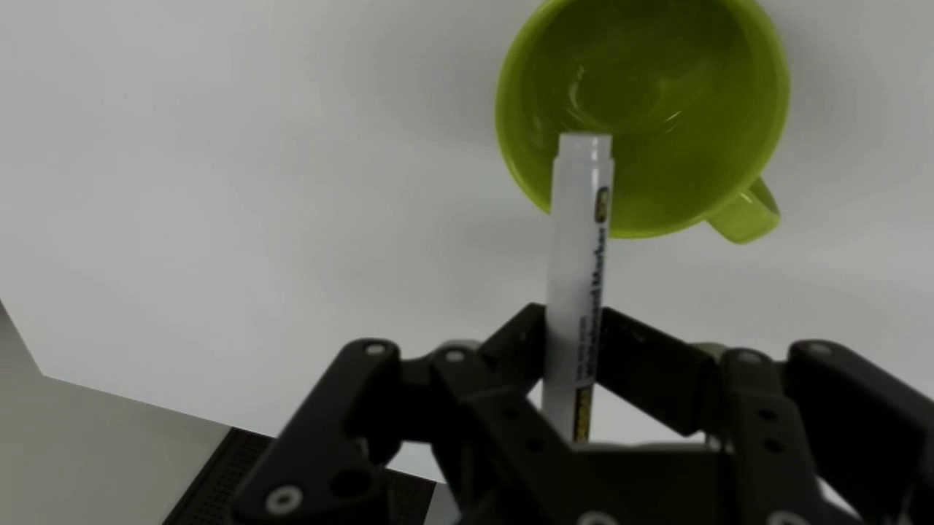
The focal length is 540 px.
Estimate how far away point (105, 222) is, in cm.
38.1
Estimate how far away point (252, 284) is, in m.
0.384
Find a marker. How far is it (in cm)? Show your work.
Position in the image: (576, 289)
Opposite edges: (547, 285), (603, 288)
Span in pixels = sqrt((603 - 547)^2 + (288 - 285)^2) = 56 px
Real span ≈ 1.5 cm
Distance = focal length * real span / span in pixels = 540 * 1.5 / 56 = 14.5 cm
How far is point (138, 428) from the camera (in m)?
0.800
